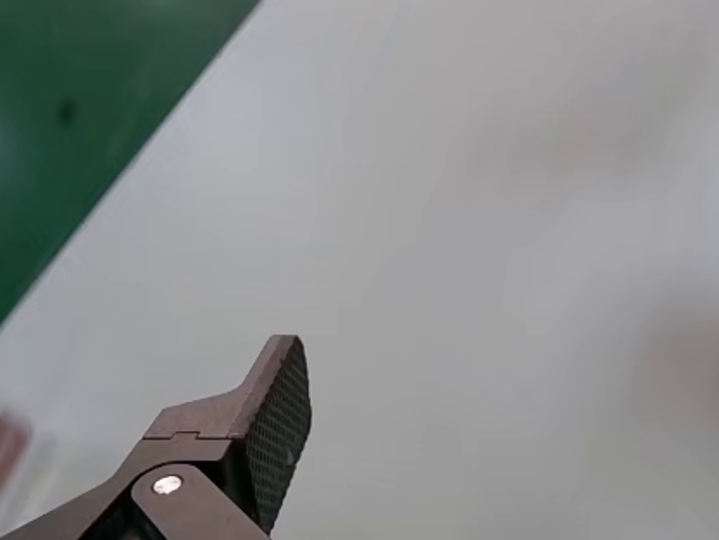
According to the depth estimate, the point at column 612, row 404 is 492 millimeters from the camera.
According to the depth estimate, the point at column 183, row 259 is 551 millimeters from the camera.
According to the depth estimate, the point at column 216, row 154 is 599 millimeters from the camera.
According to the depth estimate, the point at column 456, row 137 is 607 millimeters from the camera.
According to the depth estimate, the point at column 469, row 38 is 664 millimeters from the camera.
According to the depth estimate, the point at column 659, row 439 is 479 millimeters from the camera.
